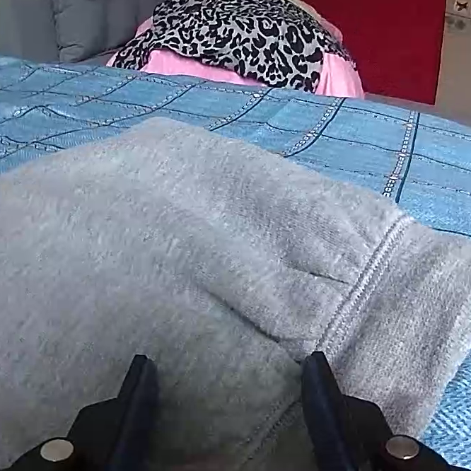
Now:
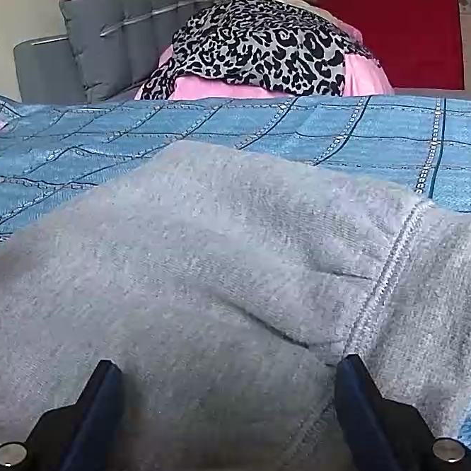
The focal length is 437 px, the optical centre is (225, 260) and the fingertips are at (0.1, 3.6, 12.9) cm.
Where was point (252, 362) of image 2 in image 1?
[222, 354]
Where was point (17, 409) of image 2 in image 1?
out of view
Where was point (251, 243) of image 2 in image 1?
[228, 232]
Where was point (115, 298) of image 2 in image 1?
[86, 269]
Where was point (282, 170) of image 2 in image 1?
[267, 163]
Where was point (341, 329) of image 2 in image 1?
[315, 327]
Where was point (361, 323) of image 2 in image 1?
[335, 325]
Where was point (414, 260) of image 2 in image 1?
[393, 271]
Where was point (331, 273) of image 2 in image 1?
[308, 272]
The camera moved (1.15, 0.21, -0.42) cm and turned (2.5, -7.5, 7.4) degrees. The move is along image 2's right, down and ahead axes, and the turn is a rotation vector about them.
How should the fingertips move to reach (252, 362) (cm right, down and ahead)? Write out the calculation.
Same point in image 1: (222, 354)
Lens distortion: small
With the camera's turn undone = (222, 354) rotated by (-2.5, 7.5, -7.4) degrees = (293, 371)
Disparity in x = 293 − 252 = 41 px
Pixels from centre = 293 − 225 = 68 px
Depth = (focal length × move right − pixels from centre × move ahead) / disparity = (437 × 1.15 − 68 × (-0.42)) / 41 = (502.55 − (-28.56)) / 41 = 531.11 / 41 = 13.0 cm
Right of the camera = (x − centre x) × depth / focal length = (252 − 225) × 13.0 / 437 = 0.8 cm
Down from the camera = (y − centre y) × depth / focal length = (362 − 260) × 13.0 / 437 = 3.0 cm
Offset = (right, down, depth) − fingertips = (0.8, 3.0, 13.0) − (0.1, 3.6, 12.9) = (0.7, -0.6, 0.1) cm
If I closed now, would that point be between the fingertips? yes
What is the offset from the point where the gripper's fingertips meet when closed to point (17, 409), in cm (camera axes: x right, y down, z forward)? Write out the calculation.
Same point in image 1: out of view, so can't triangulate
Depth by eye ≈ 12.5 cm
Right of the camera ≈ -6.8 cm
Down from the camera ≈ 4.9 cm
Offset = (right, down, depth) − fingertips = (-6.8, 4.9, 12.5) − (0.1, 3.6, 12.9) = (-6.9, 1.3, -0.4) cm
If I closed now, would that point be between the fingertips? no
